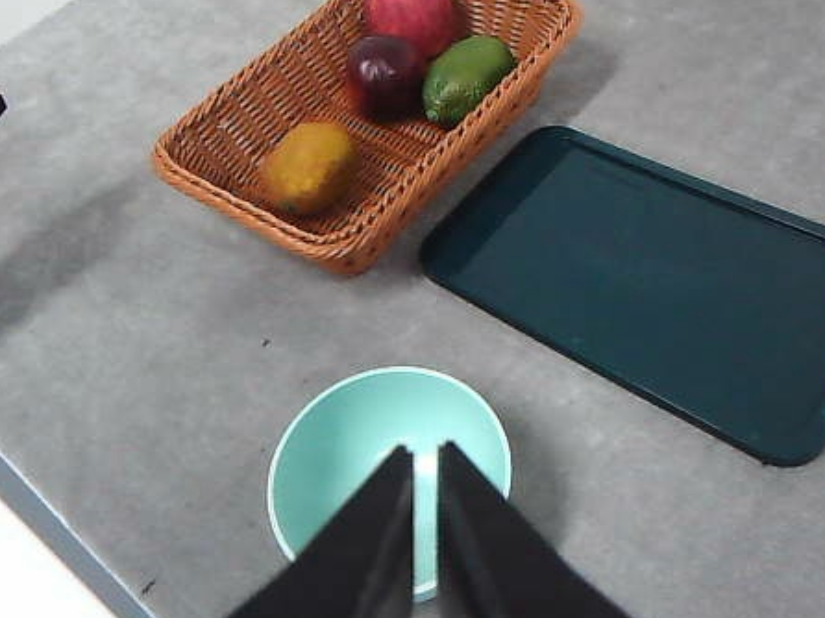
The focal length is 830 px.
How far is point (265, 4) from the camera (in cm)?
77.9
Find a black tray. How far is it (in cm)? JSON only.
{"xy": [746, 315], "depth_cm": 48.7}
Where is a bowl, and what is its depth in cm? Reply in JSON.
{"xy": [376, 411], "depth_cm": 44.7}
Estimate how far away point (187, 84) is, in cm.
71.7
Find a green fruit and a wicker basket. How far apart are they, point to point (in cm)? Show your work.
Green fruit: at (474, 61), depth ≈ 58.3 cm
Wicker basket: at (208, 154), depth ≈ 59.8 cm
Difference in the image plane ≈ 20.0 cm
Depth difference = 59.8 - 58.3 = 1.5 cm
Total distance = √(difference in the image plane² + depth difference²) = √(20.0² + 1.5²) = 20.1 cm
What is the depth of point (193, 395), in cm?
51.2
